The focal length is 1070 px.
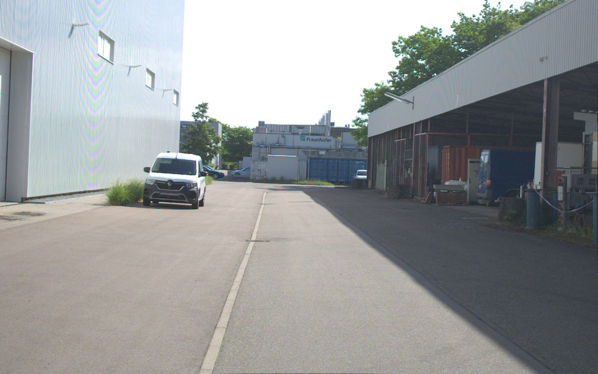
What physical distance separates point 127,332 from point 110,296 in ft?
7.09

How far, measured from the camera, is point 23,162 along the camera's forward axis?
3149cm

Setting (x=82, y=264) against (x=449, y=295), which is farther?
(x=82, y=264)

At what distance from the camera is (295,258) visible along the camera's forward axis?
18133 millimetres

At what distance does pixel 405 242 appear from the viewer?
21.7 metres

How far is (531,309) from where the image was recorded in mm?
11786

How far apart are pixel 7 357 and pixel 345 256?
11196 millimetres

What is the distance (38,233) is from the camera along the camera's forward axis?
66.3 ft

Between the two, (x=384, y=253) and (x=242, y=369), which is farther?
(x=384, y=253)

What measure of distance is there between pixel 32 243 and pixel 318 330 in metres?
9.13

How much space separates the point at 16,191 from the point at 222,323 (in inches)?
886

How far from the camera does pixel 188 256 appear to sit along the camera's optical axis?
17331 mm

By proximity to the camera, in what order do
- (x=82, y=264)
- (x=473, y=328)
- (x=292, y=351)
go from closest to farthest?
(x=292, y=351), (x=473, y=328), (x=82, y=264)

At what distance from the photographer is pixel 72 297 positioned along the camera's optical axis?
37.5ft

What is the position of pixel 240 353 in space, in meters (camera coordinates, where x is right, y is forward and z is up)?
(-0.47, 8.77, -1.39)

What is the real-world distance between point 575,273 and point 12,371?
411 inches

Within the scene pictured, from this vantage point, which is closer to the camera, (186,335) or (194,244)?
(186,335)

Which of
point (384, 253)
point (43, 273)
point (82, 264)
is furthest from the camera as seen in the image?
point (384, 253)

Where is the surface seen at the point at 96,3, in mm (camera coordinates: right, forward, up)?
(-7482, 39871, 6672)

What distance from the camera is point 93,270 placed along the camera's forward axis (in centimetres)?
1423

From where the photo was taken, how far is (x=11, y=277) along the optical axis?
12.9 metres

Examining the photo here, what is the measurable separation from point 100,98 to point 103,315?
1261 inches

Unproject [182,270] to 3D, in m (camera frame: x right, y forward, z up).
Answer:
(-1.61, 15.05, -1.23)
